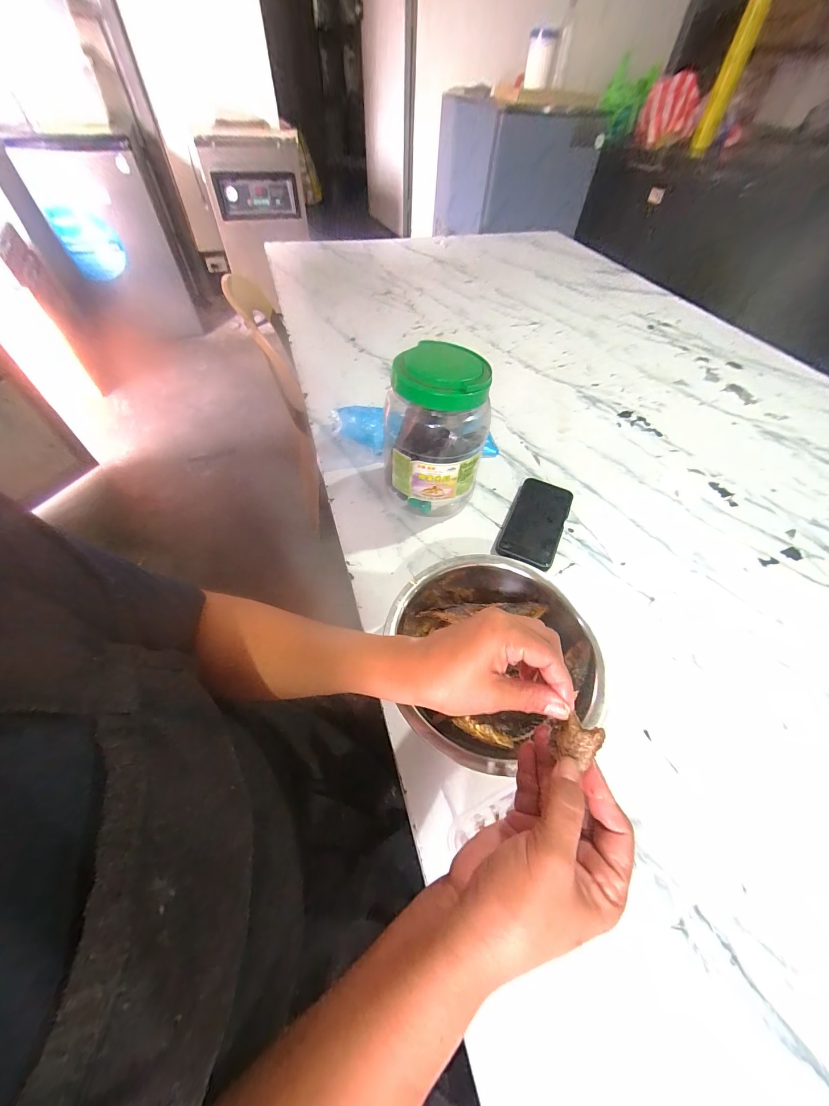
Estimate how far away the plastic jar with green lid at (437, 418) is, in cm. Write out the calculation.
Edges: (436, 340), (432, 517)
True span ≈ 24.8 cm
Span in pixels = sqrt((436 - 432)^2 + (517 - 340)^2) = 177 px
Focal length ≈ 360 px
Depth = focal length * true span / span in pixels = 360 * 24.8 / 177 = 50.4 cm
